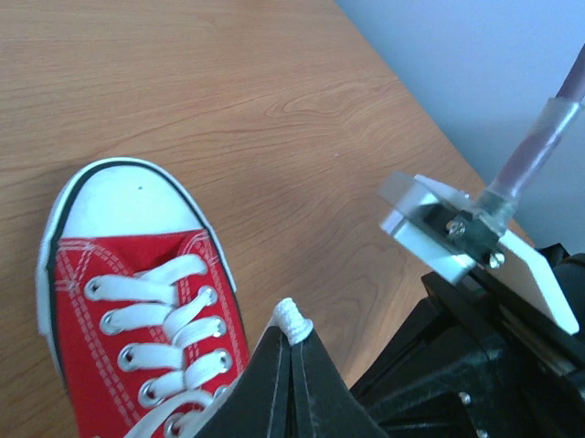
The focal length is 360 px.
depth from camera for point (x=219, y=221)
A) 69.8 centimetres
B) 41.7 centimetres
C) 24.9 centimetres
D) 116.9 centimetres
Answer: C
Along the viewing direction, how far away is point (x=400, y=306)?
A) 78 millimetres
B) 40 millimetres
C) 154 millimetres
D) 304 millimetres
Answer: D
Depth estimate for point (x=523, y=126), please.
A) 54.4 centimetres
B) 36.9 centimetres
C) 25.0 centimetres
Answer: A
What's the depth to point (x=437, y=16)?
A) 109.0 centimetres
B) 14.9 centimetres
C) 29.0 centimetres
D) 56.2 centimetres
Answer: D
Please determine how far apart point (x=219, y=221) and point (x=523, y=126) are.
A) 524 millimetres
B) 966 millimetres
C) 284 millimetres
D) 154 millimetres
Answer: A
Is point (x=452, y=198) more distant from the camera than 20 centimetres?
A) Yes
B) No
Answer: B
